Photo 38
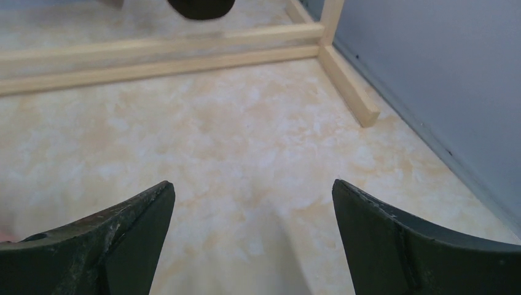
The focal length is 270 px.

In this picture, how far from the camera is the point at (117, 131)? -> about 26.9 cm
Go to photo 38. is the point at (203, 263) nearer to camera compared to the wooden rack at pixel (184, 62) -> yes
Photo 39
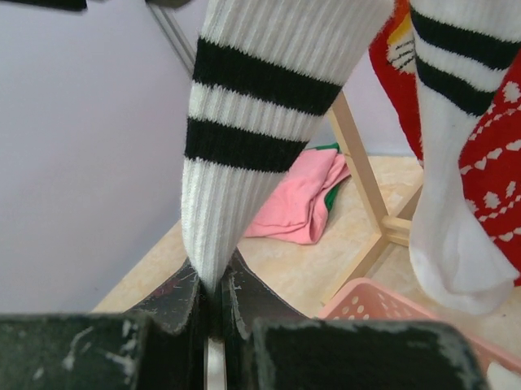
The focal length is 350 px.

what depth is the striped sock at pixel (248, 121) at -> about 8.6 cm
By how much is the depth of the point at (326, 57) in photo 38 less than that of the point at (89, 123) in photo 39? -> 37.0 cm
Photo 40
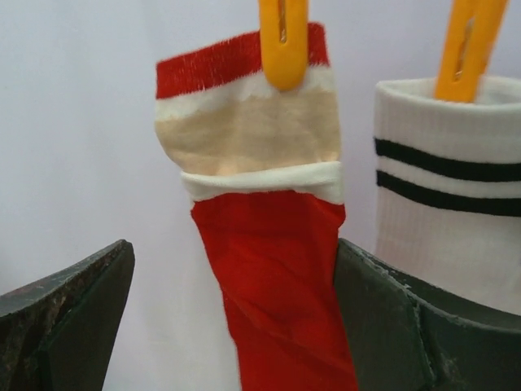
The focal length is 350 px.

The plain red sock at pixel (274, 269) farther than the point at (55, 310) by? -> about 5.2 cm
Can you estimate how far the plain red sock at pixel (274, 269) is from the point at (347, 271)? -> about 2.7 cm
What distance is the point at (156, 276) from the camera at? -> about 35.9 cm
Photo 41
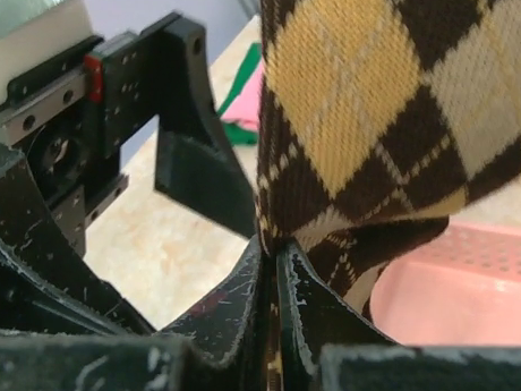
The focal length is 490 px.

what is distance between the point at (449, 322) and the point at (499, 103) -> about 36.4 cm
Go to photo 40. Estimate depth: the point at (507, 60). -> about 24.4 cm
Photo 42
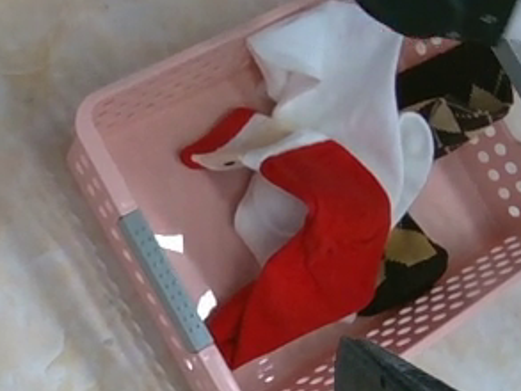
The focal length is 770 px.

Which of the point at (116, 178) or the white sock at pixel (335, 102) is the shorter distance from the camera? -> the point at (116, 178)
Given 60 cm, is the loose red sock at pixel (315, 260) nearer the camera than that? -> yes
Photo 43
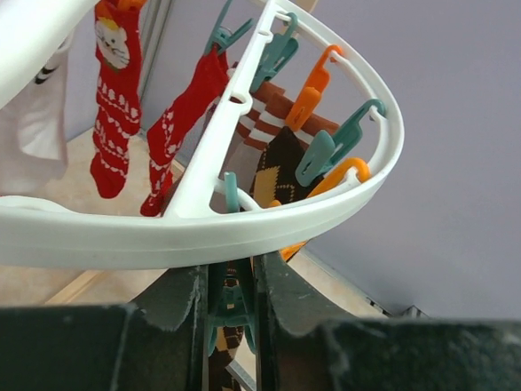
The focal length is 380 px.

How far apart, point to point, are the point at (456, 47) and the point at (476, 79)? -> about 5.4 cm
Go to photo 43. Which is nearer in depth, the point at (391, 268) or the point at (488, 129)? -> the point at (488, 129)
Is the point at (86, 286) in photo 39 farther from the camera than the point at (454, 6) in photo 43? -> yes
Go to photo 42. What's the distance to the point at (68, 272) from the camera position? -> about 45.2 cm
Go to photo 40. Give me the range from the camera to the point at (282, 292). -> about 13.4 cm
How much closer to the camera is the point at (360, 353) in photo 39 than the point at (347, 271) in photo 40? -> 9.6 cm
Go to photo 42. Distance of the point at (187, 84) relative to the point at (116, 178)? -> about 11.1 cm
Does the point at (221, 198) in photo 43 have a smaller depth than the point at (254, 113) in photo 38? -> yes
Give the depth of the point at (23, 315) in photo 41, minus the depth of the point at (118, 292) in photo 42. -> -28.2 cm
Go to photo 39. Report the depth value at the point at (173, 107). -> about 83.6 cm
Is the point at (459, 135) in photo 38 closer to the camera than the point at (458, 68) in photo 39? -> no
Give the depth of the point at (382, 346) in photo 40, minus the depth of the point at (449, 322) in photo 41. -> -33.7 cm
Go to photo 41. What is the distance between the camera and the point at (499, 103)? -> about 11.8 cm
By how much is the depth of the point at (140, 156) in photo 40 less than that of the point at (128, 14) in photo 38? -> 9.6 cm
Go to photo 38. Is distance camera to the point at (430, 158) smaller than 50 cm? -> yes
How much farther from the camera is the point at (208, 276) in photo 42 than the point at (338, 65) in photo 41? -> 38.5 cm
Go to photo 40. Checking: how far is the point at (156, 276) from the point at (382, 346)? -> about 29.8 cm
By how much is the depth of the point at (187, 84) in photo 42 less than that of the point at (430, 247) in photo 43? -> 24.5 cm
